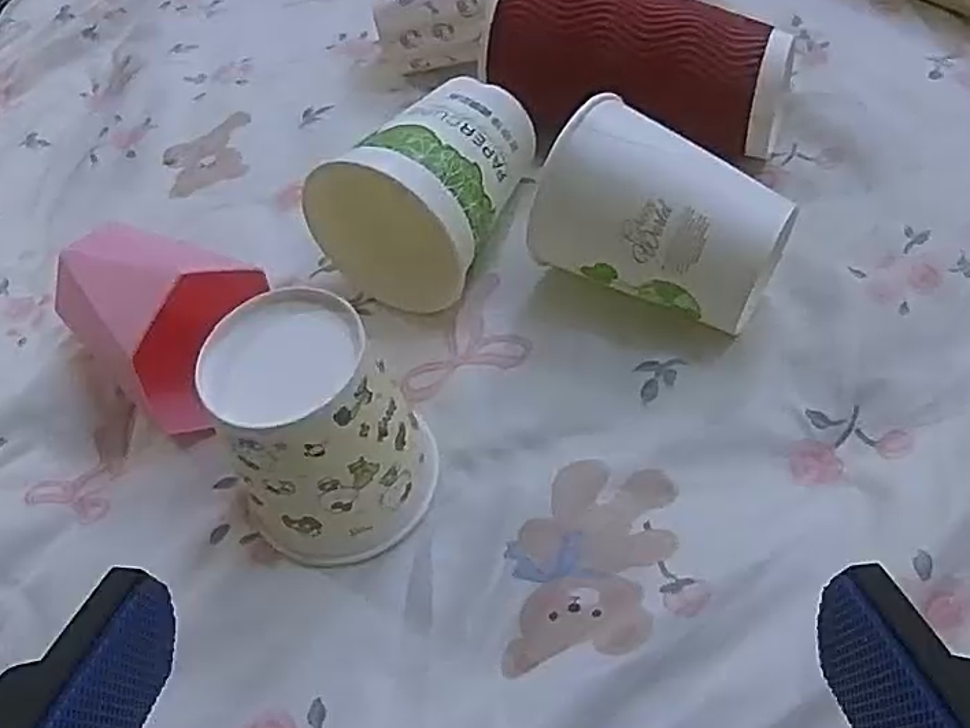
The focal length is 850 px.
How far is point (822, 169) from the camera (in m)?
0.335
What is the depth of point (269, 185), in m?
0.397
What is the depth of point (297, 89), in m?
0.453
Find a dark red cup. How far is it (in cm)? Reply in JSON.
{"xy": [640, 55], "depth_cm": 33.1}
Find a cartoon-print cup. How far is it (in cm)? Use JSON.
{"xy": [325, 446], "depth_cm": 23.1}
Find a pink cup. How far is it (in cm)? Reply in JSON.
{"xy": [154, 322], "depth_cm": 26.5}
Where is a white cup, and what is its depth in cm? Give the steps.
Pixel: (661, 220)
Edges: (545, 162), (769, 277)
Size in pixels = sqrt((769 - 545)^2 + (277 - 162)^2) = 252 px
True size ≈ 8.3 cm
Depth = focal length * true size / size in pixels = 850 * 8.3 / 252 = 28.0 cm
